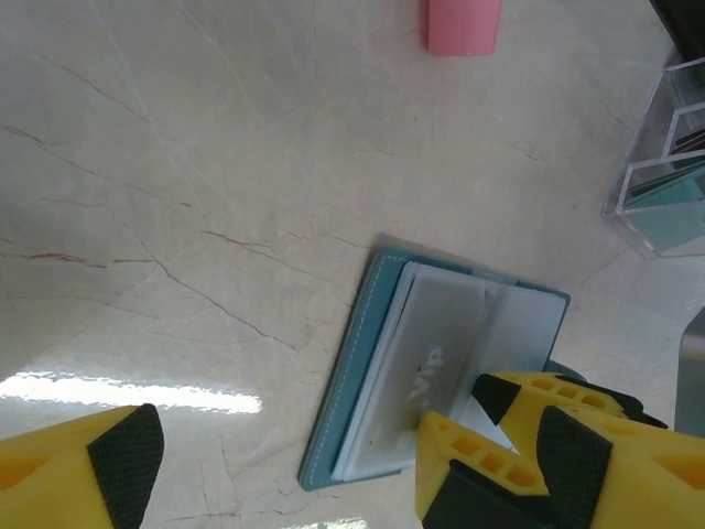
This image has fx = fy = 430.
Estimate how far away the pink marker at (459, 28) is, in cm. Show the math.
Real size ≈ 2.2 cm
Edge pixels: (429, 28), (497, 28)
Size in the image = 497 - 429 = 68 px
Depth = focal length · real size / size in the image = 430 · 2.2 / 68 = 13.9 cm
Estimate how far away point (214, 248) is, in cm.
12.7
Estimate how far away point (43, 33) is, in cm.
9.1
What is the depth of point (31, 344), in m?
0.106
